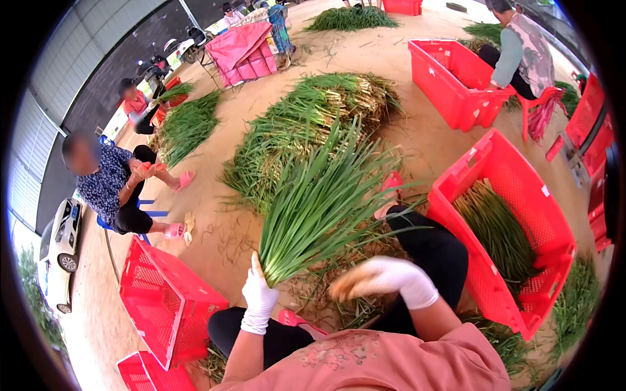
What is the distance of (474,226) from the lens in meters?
0.568

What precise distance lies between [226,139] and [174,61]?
20.513 ft

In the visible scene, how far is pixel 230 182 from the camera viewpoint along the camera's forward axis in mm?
1079

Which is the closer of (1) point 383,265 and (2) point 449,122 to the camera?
(1) point 383,265

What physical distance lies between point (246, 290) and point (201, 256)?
728mm

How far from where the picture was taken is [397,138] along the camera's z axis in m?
0.945

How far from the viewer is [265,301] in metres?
0.381

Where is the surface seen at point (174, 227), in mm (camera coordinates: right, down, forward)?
(-850, 204, 993)

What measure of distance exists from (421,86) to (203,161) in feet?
5.154

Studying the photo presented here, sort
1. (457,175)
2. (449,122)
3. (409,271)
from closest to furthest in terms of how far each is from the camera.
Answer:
(409,271), (457,175), (449,122)

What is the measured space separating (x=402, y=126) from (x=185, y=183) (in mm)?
1413

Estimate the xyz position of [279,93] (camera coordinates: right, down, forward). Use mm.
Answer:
(-264, -767, 1372)

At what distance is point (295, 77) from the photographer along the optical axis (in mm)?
1416

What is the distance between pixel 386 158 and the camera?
0.901 m

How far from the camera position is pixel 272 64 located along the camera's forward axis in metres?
1.436

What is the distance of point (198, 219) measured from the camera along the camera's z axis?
1041 mm

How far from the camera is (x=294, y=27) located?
88.26 inches

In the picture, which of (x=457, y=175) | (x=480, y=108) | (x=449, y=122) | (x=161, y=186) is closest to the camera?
(x=457, y=175)

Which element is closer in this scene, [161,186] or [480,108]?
[480,108]

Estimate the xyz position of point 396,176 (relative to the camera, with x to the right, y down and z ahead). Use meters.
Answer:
(0.362, -0.078, 0.826)

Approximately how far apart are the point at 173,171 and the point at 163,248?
2.065 ft

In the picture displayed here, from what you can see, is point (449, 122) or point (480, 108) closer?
point (480, 108)

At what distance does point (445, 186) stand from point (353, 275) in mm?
373
